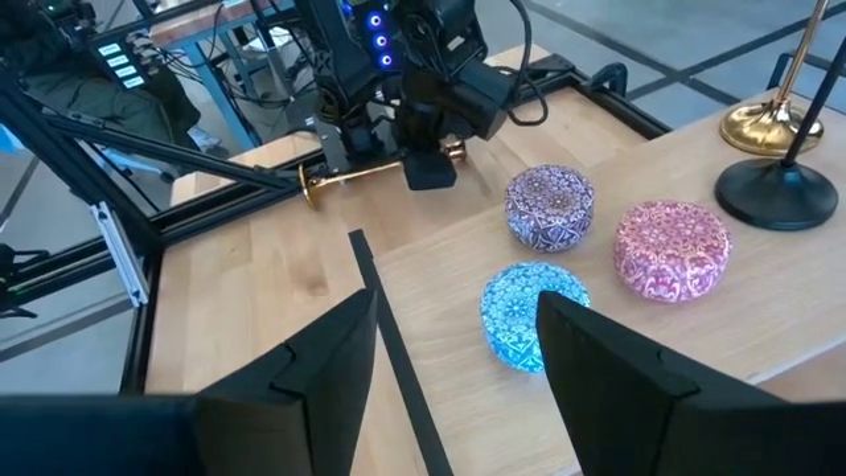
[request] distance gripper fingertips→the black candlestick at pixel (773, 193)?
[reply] about 293 millimeters
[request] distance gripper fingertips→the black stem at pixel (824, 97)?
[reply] about 281 millimeters
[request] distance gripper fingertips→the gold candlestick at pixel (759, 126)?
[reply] about 360 millimeters
